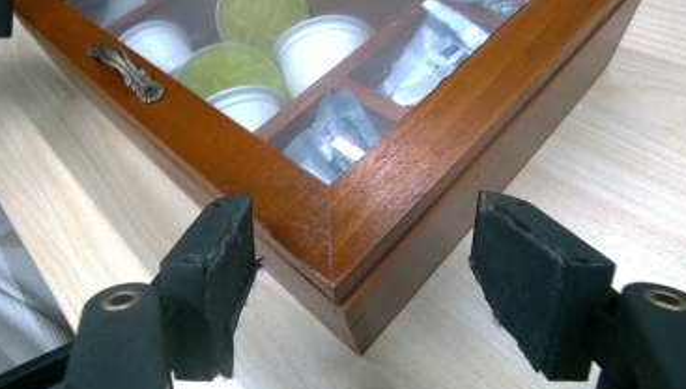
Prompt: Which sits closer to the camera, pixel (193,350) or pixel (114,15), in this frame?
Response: pixel (193,350)

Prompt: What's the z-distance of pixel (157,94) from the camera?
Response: about 5.8 inches

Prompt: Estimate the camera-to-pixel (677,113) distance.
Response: about 7.6 inches

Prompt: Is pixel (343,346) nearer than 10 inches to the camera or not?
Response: yes

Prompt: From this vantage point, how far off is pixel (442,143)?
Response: about 4.6 inches

